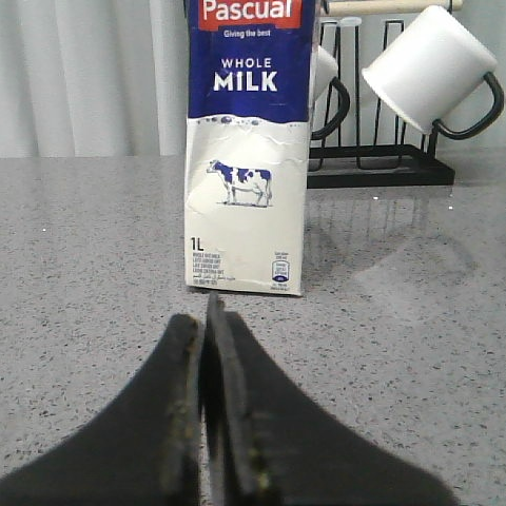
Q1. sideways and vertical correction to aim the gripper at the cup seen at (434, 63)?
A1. Right: 0.212 m, then up: 0.049 m.

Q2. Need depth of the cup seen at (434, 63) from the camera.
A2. ~0.464 m.

